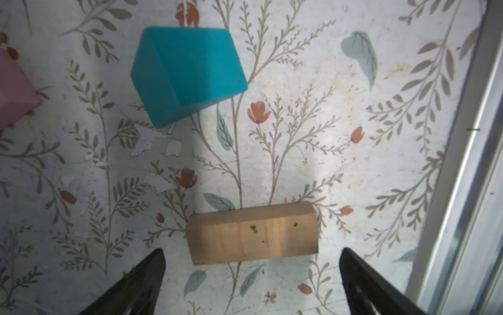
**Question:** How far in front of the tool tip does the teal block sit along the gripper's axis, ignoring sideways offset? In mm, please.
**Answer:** 19 mm

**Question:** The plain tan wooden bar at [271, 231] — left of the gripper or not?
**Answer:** no

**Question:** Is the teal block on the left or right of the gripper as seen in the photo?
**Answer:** left

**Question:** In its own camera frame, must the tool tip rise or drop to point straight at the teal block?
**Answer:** up

